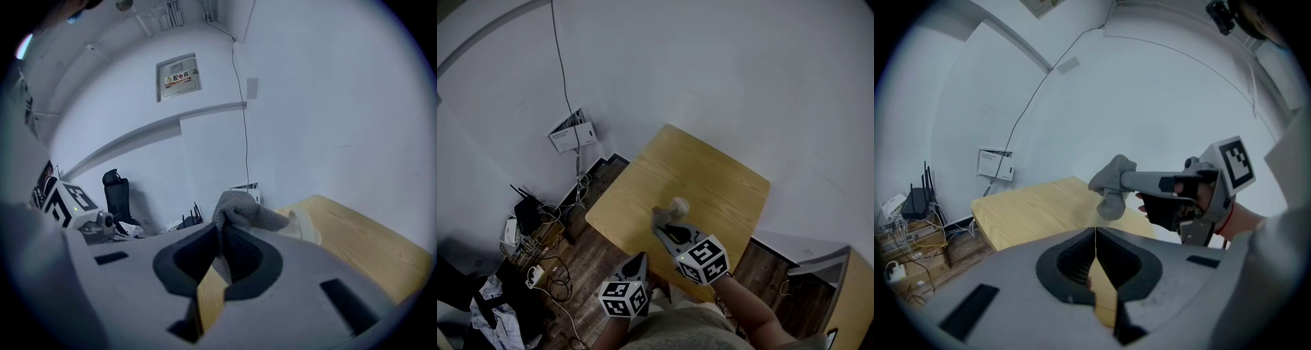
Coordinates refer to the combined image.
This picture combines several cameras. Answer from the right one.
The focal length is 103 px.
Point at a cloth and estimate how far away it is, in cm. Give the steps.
Position in the image: (1112, 183)
Endpoints: (1091, 179), (1129, 192)
Size in pixels = √((1129 - 1091)² + (192 - 179)²) = 40 px
Actual size ≈ 6.6 cm
Depth = focal length × actual size / size in pixels = 103 × 6.6 / 40 = 17.0 cm
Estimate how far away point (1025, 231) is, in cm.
20.1
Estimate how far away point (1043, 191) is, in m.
0.391
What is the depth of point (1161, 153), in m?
0.557
